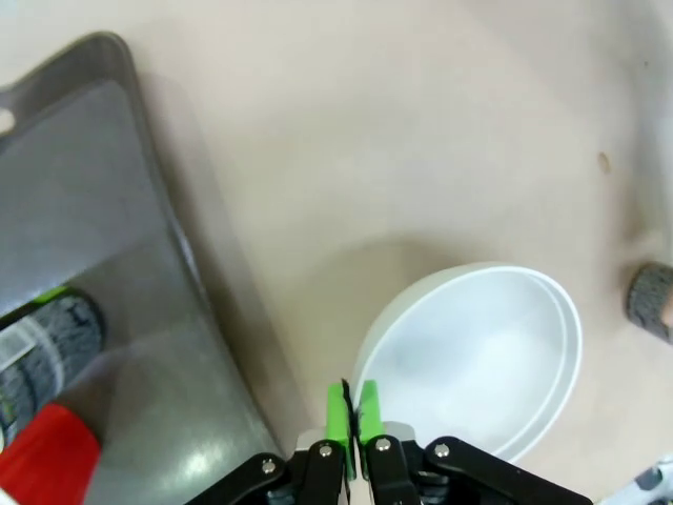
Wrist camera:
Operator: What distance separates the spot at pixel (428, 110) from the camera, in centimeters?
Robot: Around 19.0 centimeters.
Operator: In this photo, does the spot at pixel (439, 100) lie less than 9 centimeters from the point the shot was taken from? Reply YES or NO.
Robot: NO.
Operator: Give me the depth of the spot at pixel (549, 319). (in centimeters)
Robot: Around 14.4 centimeters.
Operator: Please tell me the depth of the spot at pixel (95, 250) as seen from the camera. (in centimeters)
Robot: Around 19.4 centimeters.
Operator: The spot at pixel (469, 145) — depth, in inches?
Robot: Around 7.7 inches.
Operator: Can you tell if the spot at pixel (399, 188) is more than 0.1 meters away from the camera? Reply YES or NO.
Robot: YES.
